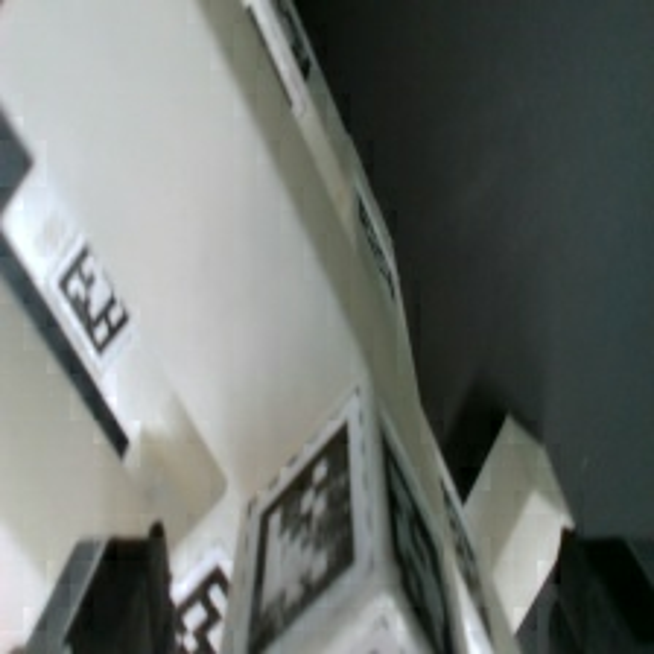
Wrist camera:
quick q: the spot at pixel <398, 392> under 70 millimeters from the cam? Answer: No.
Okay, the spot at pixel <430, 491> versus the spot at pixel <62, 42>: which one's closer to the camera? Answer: The spot at pixel <62, 42>.
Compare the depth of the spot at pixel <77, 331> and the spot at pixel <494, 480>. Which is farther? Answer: The spot at pixel <494, 480>.
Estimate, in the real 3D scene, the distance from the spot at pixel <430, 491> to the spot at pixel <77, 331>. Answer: 123 millimeters.
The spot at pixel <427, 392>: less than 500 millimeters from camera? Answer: Yes.
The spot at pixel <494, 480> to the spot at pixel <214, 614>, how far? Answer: 140 millimeters.
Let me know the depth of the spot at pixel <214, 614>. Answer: 96 millimeters.
